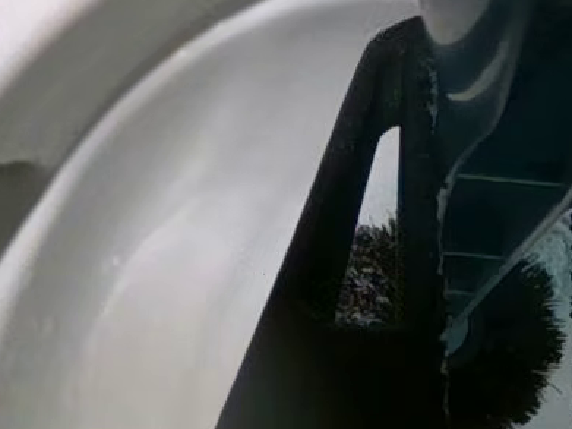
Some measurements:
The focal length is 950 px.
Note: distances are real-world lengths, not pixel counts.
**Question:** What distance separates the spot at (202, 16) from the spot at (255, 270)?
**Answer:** ~9.5 cm

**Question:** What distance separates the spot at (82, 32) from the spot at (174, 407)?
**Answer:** ~13.3 cm

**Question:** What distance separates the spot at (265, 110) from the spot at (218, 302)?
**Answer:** ~6.8 cm

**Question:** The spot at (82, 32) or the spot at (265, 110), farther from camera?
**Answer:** The spot at (265, 110)

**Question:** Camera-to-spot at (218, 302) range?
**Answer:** ~33.6 cm

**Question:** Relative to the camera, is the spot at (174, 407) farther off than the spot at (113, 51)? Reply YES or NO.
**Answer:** YES

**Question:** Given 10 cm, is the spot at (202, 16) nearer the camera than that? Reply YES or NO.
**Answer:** NO

